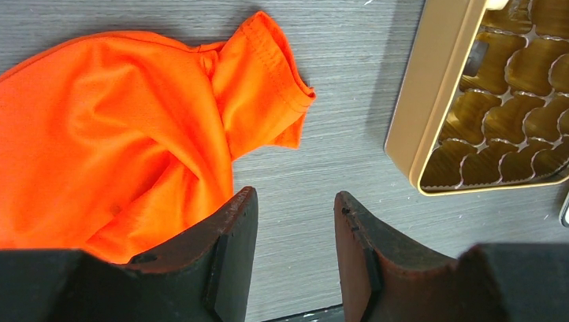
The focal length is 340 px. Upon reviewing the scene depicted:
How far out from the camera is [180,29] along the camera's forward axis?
21.7 cm

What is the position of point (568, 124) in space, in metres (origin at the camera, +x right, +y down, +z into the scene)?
(0.261, -0.033, 0.297)

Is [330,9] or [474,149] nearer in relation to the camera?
[330,9]

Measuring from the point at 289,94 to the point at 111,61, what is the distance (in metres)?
0.108

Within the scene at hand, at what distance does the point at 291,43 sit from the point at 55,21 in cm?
14.3

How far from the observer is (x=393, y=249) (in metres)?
0.078

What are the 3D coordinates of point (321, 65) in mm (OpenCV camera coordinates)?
(28, -72, 253)

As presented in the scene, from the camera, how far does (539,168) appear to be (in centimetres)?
31.9

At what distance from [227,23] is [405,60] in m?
0.142

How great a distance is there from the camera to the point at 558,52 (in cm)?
23.4

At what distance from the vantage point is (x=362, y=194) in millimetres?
343

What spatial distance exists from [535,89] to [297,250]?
0.859 ft

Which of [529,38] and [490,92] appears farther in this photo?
[490,92]

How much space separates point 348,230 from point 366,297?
26 mm

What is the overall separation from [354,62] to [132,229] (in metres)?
0.198

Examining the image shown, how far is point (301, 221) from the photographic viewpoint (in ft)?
1.126

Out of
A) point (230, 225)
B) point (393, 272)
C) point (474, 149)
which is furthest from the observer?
point (474, 149)

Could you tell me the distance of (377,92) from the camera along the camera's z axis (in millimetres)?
278

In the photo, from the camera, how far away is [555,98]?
259 millimetres

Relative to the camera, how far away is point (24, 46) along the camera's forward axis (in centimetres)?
20.3

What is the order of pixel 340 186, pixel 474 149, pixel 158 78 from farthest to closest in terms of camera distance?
pixel 340 186 > pixel 474 149 > pixel 158 78

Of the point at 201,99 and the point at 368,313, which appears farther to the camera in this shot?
the point at 201,99

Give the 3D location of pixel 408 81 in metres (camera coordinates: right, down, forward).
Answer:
(0.099, -0.064, 0.266)
